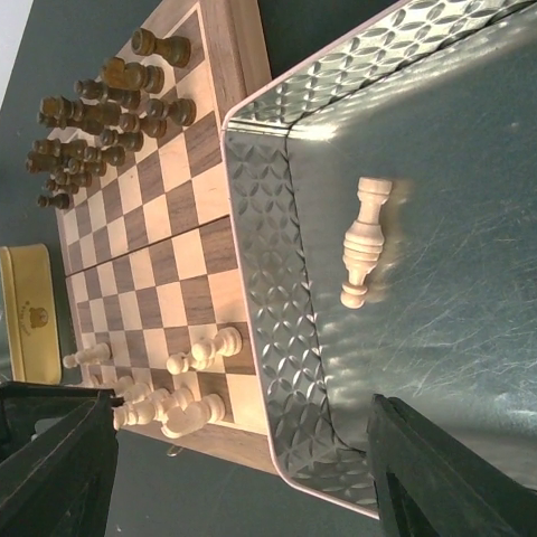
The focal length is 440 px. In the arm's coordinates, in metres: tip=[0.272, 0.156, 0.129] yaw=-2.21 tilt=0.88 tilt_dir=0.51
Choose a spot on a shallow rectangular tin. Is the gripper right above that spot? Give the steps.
Shallow rectangular tin: at (455, 100)
Going straight down, the gripper lands at: (463, 327)
Offset right in the image ~ -0.006 m
Offset up in the image ~ 0.087 m
Image right, in the arm's axes = (cos(yaw), sin(yaw)) = (cos(-2.21), sin(-2.21)) = (-0.597, -0.803)
Image up, in the arm's axes = (-sin(yaw), cos(yaw)) = (0.803, -0.597)
Move = offset right * image right + offset up * image up = -0.006 * (-0.597, -0.803) + 0.087 * (0.803, -0.597) = (0.073, -0.047) m
Goal = tip + move = (0.272, 0.156) + (0.073, -0.047) = (0.345, 0.109) m
Length of the move = sqrt(0.073**2 + (-0.047)**2) = 0.087 m
Lined up (within 0.02 m)? 0.087 >= 0.02, so no
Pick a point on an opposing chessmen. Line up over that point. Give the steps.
Opposing chessmen: at (175, 49)
Going straight down, the gripper lands at: (463, 327)
Offset right in the image ~ -0.151 m
Offset up in the image ~ 0.137 m
Image right, in the arm's axes = (cos(yaw), sin(yaw)) = (cos(-2.21), sin(-2.21)) = (-0.597, -0.803)
Image up, in the arm's axes = (-sin(yaw), cos(yaw)) = (0.803, -0.597)
Move = offset right * image right + offset up * image up = -0.151 * (-0.597, -0.803) + 0.137 * (0.803, -0.597) = (0.200, 0.039) m
Goal = tip + move = (0.272, 0.156) + (0.200, 0.039) = (0.472, 0.195) m
Length of the move = sqrt(0.200**2 + 0.039**2) = 0.204 m
Lined up to begin with (within 0.02 m)? 0.204 >= 0.02, so no
